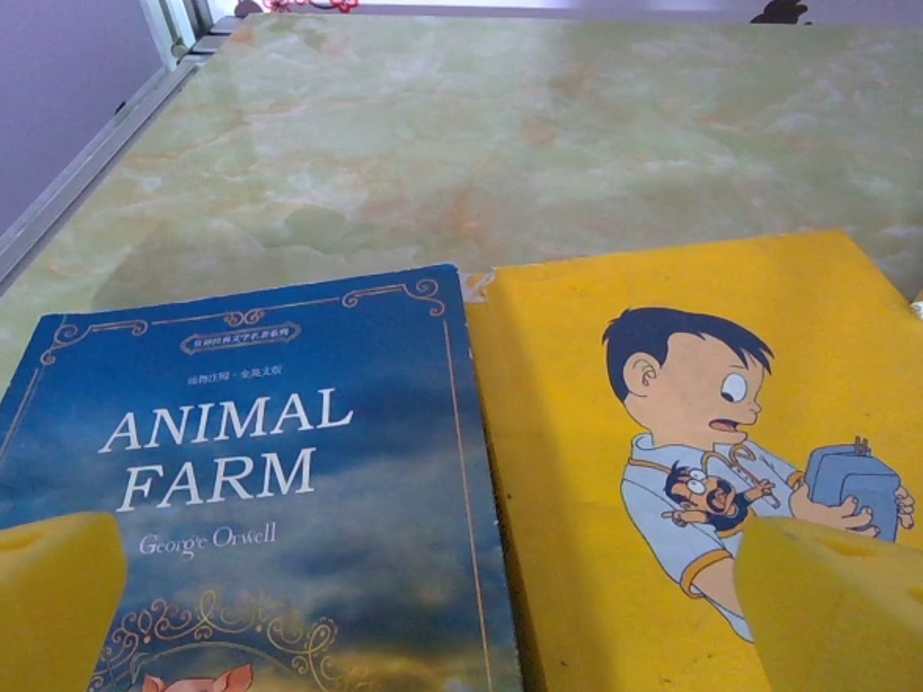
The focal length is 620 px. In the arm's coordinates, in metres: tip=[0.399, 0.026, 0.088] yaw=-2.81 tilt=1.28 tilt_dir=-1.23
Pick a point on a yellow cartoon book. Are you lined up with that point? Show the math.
Yellow cartoon book: pixel (672, 411)
Spot straight below the gripper: (439, 623)
Gap right in the image ~ 0.067 m
Gap up in the image ~ 0.058 m
Image right, in the arm's axes = (cos(yaw), sin(yaw)) = (cos(-2.81), sin(-2.81)) = (-0.946, -0.326)
Image up, in the arm's axes = (-sin(yaw), cos(yaw)) = (0.326, -0.946)
Move = gap right * image right + gap up * image up = 0.067 * (-0.946, -0.326) + 0.058 * (0.326, -0.946) = (-0.044, -0.077) m
Target = tip + move = (0.399, 0.026) + (-0.044, -0.077) = (0.355, -0.051) m
Length of the move = sqrt((-0.044)**2 + (-0.077)**2) = 0.089 m
Lined up (within 0.02 m)? 0.089 >= 0.02, so no
